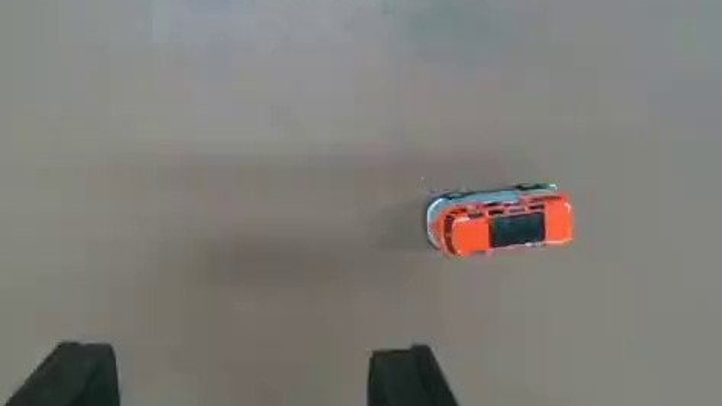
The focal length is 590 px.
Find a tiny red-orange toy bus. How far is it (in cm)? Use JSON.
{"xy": [469, 225], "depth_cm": 51.9}
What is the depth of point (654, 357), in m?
0.604
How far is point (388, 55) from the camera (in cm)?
53.9
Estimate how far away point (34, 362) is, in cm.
58.9
